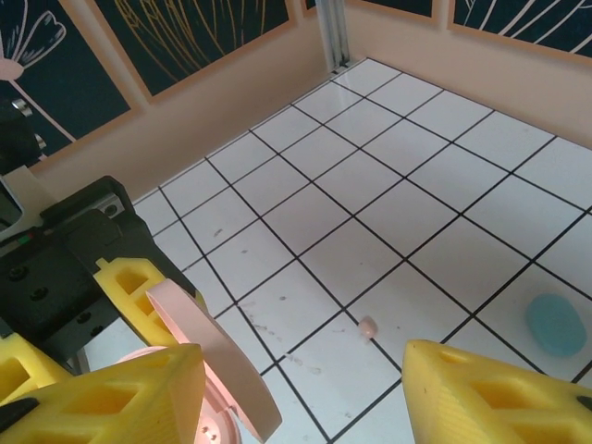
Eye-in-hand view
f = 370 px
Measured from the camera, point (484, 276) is forty-two centimetres away.
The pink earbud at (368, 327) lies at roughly forty-one centimetres from the camera.
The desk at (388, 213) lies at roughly fifty-one centimetres from the camera.
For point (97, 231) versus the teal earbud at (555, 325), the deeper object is the teal earbud at (555, 325).
